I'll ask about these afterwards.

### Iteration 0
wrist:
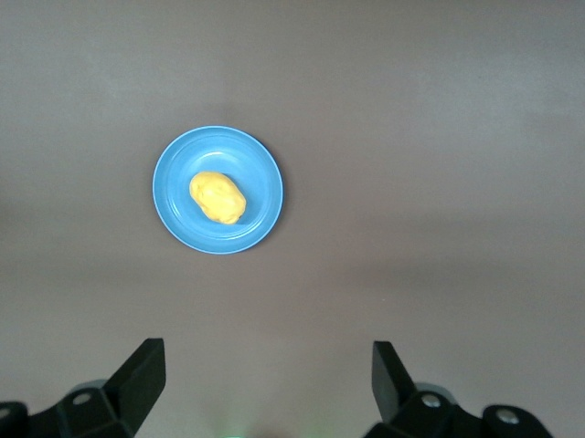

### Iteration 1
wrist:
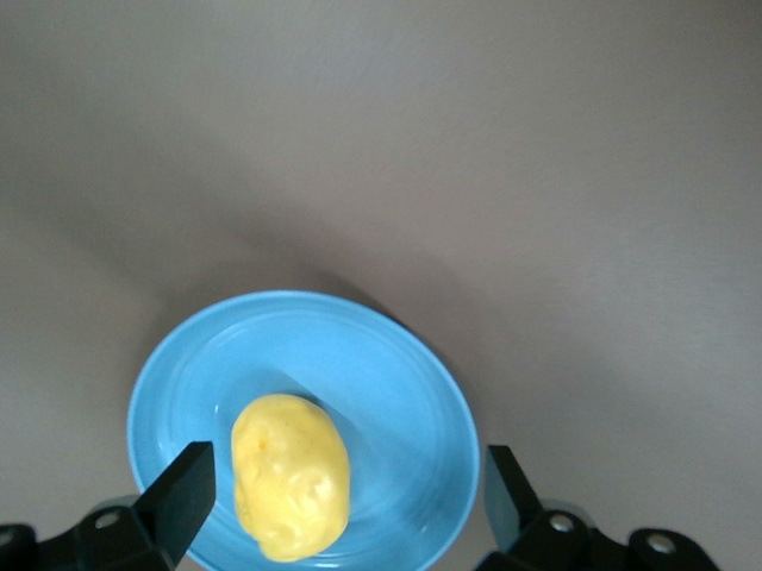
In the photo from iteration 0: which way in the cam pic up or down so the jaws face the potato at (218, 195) up
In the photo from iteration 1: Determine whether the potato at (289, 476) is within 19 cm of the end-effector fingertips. yes
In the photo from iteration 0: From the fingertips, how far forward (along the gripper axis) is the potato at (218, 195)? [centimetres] 35.4
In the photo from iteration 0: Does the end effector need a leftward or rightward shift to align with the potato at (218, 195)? left
